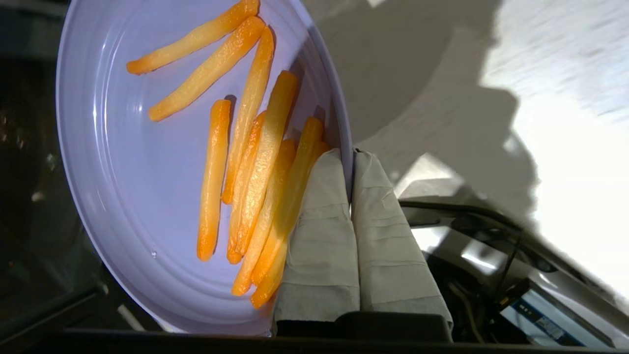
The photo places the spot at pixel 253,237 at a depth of 14.8cm.
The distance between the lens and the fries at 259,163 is 14.3cm.
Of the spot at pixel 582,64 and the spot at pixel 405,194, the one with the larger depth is the spot at pixel 405,194.
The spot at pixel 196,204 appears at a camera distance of 18.1cm.
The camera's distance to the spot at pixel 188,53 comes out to 16.2cm.
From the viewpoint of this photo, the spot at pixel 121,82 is 18.3cm away.
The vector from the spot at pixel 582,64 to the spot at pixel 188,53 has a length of 20.9cm.
